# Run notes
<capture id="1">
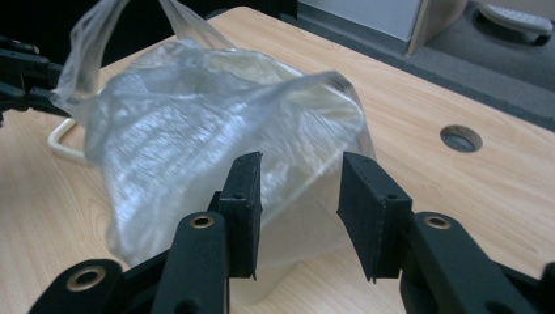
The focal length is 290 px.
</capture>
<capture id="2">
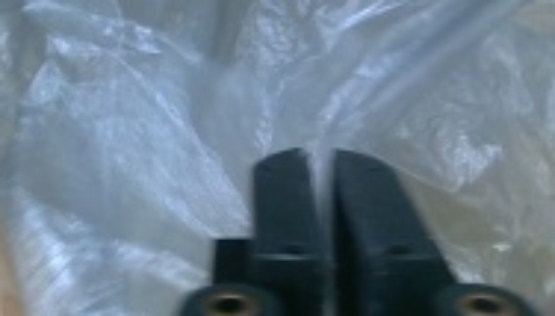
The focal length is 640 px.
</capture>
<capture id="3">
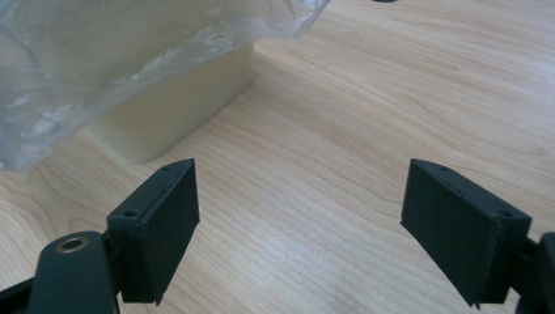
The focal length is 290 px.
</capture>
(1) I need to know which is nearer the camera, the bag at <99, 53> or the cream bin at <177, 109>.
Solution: bag
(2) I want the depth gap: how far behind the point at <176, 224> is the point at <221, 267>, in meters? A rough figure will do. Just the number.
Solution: 0.08
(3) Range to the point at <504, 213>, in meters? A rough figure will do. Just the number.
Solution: 0.06
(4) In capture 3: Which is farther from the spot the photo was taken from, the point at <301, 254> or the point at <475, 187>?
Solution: point at <301, 254>
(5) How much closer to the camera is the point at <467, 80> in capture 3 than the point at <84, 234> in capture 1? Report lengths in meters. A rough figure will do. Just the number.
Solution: 0.07
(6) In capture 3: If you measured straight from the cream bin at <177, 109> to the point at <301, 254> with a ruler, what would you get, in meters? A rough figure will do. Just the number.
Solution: 0.13
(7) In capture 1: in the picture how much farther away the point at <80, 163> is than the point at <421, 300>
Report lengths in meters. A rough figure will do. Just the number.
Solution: 0.32
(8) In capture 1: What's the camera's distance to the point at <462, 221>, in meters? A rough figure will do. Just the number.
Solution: 0.29
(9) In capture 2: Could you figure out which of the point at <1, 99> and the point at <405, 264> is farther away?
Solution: point at <1, 99>
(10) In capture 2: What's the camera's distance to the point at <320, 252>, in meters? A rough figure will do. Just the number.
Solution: 0.08
